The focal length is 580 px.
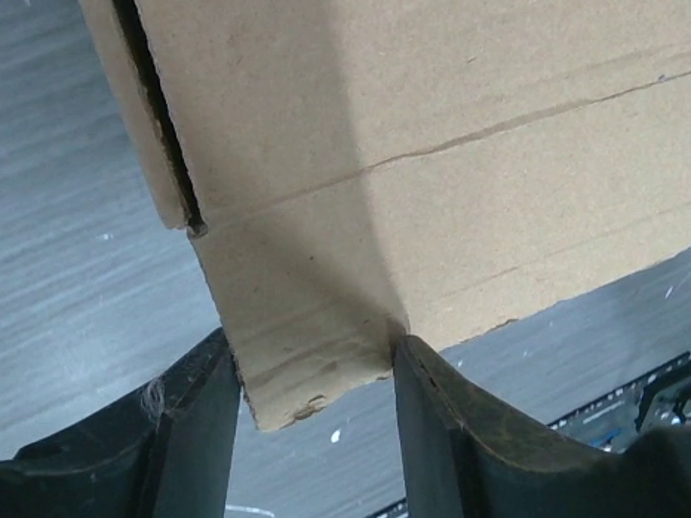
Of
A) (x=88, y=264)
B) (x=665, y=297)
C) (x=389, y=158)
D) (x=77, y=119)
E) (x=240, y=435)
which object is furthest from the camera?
(x=665, y=297)

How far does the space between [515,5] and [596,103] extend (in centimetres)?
3.4

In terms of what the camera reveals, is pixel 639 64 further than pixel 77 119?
No

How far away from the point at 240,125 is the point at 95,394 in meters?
0.159

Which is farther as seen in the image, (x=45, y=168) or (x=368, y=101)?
(x=45, y=168)

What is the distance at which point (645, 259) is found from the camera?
0.171m

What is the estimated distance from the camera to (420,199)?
13.3cm

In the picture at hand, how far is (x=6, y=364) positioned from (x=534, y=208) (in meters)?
0.182

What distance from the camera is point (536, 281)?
0.520 feet

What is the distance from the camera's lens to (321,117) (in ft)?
0.380

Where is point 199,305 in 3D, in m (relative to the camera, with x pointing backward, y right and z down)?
(-0.220, -0.056, 0.018)

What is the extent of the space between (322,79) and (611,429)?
1.541ft

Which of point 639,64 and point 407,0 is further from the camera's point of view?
point 639,64

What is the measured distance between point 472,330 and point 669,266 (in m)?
0.257

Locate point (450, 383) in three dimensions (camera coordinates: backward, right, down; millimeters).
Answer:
(-103, 18, 22)

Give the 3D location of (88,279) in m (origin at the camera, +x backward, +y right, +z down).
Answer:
(-0.192, -0.087, 0.007)

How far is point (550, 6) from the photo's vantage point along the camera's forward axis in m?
0.123

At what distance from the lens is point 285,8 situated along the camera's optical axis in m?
0.103

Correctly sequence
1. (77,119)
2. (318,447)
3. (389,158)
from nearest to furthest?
(389,158) < (77,119) < (318,447)

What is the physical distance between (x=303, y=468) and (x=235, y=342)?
0.710 ft

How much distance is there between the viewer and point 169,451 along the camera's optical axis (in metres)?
0.079

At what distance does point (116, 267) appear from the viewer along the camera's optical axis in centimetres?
19.4

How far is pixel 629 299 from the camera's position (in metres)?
0.363
